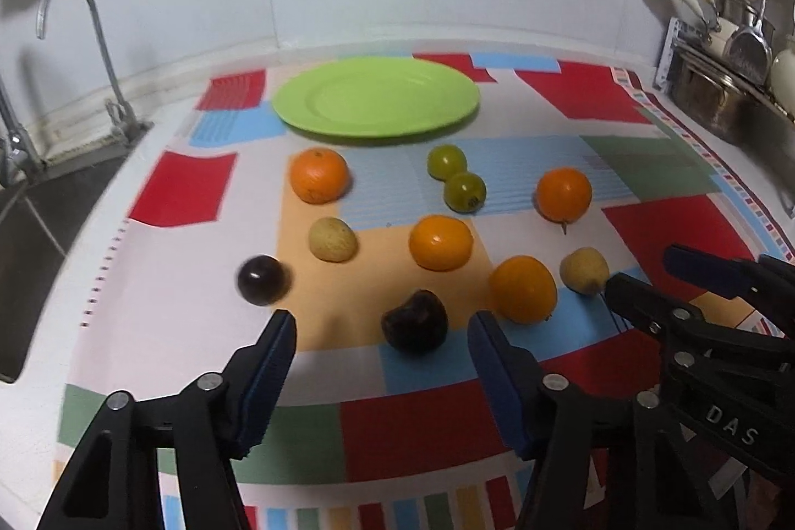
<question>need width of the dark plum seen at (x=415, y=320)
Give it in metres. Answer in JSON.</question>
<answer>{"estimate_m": 0.030}</answer>
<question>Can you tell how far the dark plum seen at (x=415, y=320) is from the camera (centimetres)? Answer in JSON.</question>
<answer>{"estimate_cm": 14.3}</answer>
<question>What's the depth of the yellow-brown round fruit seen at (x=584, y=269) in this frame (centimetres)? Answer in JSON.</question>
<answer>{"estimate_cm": 16.1}</answer>
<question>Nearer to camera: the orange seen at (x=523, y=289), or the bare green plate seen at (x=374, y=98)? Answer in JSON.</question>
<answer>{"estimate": "orange"}</answer>
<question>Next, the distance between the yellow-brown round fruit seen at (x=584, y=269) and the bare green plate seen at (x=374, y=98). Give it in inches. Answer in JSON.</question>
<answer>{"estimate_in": 11.1}</answer>
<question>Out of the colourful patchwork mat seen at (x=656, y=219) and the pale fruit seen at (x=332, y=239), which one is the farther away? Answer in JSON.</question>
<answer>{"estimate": "colourful patchwork mat"}</answer>
